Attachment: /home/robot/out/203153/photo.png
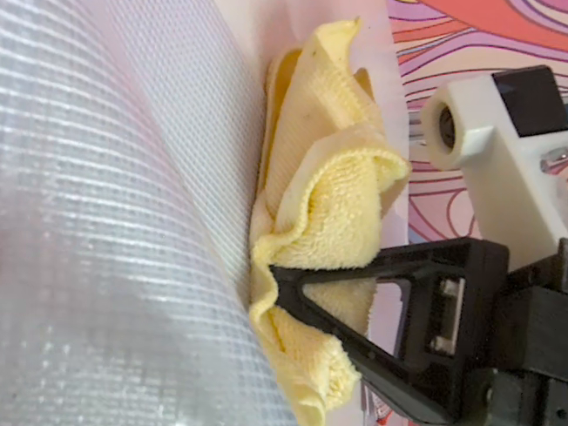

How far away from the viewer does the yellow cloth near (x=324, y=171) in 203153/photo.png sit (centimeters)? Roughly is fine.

Approximately 22 cm

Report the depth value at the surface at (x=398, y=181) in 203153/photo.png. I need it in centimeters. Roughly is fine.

Approximately 26 cm

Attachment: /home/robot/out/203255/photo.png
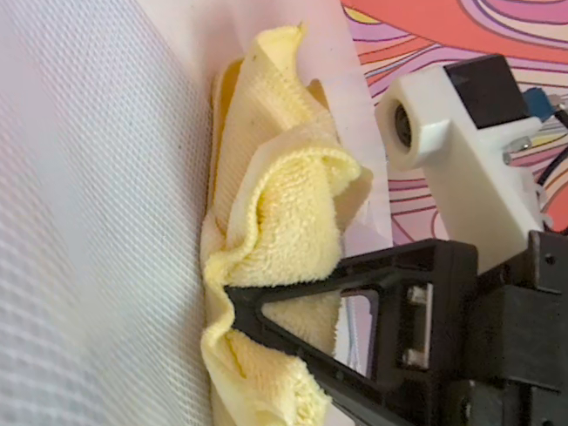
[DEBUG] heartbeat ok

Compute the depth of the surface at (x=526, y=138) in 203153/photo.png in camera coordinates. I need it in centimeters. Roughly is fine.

Approximately 27 cm

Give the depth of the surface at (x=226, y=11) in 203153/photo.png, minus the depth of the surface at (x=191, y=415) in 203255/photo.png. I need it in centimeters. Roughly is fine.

3 cm

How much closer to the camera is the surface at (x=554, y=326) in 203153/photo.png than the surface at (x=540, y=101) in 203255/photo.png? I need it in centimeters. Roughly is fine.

4 cm

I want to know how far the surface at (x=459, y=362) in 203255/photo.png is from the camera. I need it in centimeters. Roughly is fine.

Approximately 21 cm

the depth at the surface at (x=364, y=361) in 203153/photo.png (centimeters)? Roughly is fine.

Approximately 24 cm

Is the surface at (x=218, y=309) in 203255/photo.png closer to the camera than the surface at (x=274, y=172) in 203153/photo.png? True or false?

True

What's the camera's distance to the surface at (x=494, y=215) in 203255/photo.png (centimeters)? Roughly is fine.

Approximately 24 cm

